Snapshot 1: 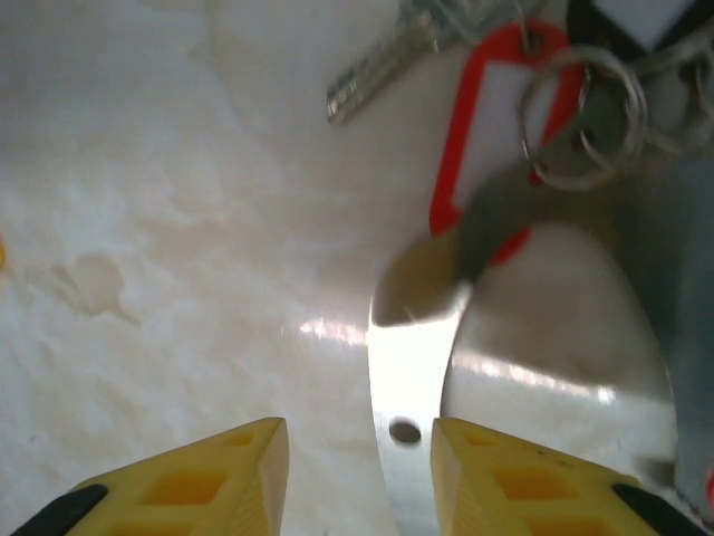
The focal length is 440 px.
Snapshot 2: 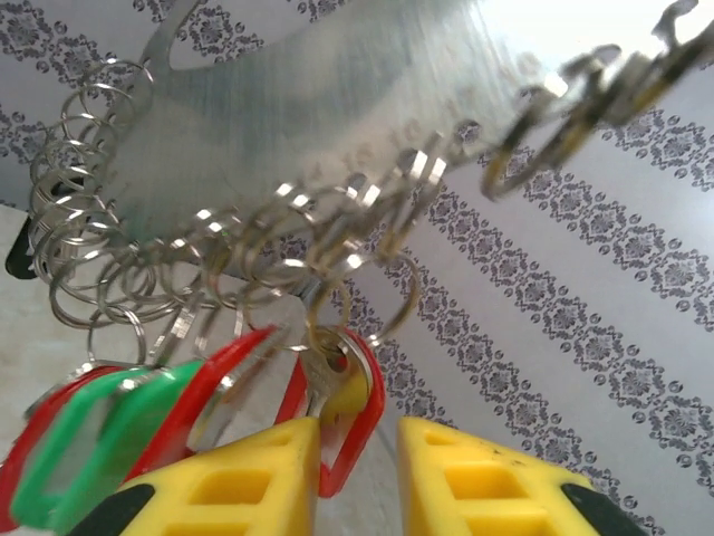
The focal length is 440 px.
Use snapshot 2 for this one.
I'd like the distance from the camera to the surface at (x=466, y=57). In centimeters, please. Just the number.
7.1
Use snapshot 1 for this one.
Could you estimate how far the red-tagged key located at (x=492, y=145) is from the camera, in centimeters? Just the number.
8.9
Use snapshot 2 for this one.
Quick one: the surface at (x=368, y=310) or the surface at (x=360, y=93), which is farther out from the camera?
surface at (x=368, y=310)
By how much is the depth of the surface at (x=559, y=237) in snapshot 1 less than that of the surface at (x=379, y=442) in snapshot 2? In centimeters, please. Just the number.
61.7
